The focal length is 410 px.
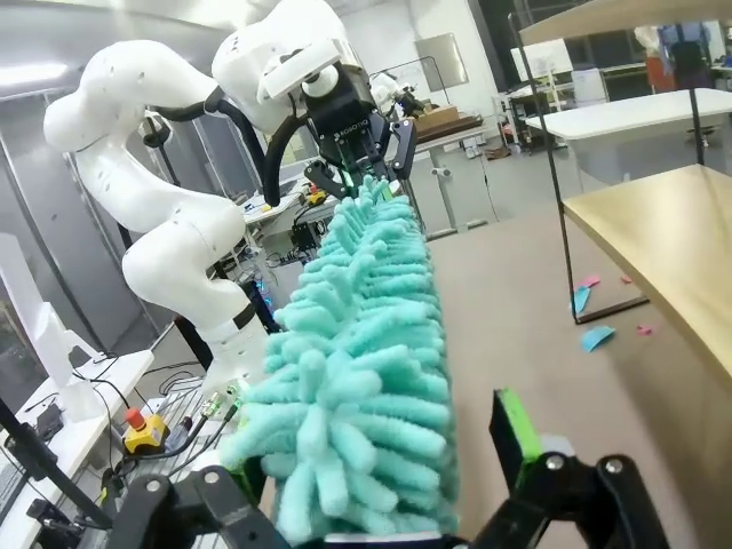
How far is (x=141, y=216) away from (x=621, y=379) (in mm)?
740

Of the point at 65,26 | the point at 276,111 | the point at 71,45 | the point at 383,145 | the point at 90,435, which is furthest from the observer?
the point at 71,45

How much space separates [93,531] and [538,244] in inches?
38.90

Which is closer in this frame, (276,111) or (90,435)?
(276,111)

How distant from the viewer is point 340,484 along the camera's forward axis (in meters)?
0.097

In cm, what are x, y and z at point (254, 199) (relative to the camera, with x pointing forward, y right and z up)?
(279.2, -78.7, 60.9)

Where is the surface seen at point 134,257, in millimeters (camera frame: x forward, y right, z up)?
(562, -354, 43)

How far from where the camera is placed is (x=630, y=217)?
32.3 centimetres

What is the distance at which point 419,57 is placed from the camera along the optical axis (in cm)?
492.0

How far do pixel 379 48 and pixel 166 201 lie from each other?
530.7cm

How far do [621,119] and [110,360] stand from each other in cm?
191.3

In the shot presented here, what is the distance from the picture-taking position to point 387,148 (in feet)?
1.400

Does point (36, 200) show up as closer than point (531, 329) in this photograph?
No

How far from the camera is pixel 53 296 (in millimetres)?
2581

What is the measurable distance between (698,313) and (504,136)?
216.27 inches

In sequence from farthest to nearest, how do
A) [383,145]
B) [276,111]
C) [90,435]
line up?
[90,435] → [276,111] → [383,145]

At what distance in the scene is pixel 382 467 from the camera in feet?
0.340

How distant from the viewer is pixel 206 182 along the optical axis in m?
4.965

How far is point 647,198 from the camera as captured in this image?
34.1 centimetres

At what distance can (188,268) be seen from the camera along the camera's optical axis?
61.7 cm

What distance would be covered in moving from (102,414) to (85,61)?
3.423 m

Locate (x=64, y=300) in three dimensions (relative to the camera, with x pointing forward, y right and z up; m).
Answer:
(2.686, -2.416, -0.114)

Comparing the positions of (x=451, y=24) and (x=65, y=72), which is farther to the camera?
(x=451, y=24)
